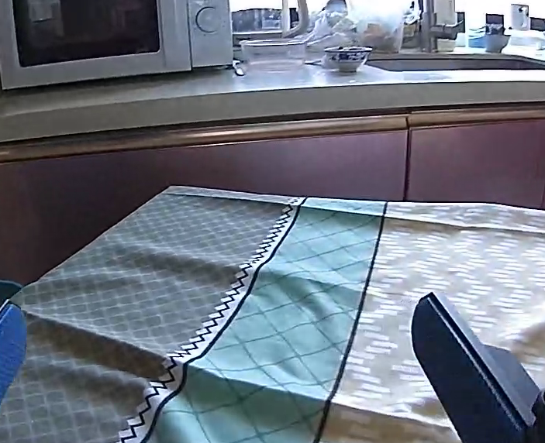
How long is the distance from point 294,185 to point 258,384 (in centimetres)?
51.5

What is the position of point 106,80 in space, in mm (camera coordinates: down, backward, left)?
(-273, -855, 320)

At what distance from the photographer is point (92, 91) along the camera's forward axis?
2.473 feet

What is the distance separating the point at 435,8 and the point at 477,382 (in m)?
1.33

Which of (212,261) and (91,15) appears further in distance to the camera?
(91,15)

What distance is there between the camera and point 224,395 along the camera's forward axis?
0.836 feet

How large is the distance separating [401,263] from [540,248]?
141 millimetres

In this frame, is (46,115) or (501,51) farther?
(501,51)

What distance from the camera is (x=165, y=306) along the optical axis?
0.34 m

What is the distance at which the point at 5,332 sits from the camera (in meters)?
0.09

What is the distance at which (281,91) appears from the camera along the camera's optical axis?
68.5cm

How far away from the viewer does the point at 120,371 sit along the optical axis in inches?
10.67

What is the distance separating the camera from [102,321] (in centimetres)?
31.5

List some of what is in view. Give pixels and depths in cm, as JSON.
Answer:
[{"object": "cloth-covered table", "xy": [485, 317], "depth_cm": 31.3}]

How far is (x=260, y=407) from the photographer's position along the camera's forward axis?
246 mm

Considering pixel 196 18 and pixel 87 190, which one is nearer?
pixel 87 190

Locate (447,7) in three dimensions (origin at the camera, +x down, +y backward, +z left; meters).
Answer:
(-0.591, -1.196, -0.517)

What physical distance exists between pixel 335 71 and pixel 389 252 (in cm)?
51.8
